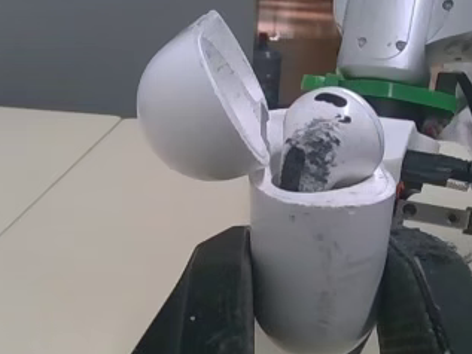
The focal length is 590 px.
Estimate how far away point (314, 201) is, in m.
0.074
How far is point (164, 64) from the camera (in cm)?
7.3
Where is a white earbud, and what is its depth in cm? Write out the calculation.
Position in the image: (332, 149)
Edges: (285, 139), (383, 139)
Size in pixels = 383 - 285 = 98 px
Actual size ≈ 1.4 cm
Distance = focal length × actual size / size in pixels = 590 × 1.4 / 98 = 8.4 cm
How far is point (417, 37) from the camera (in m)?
0.265
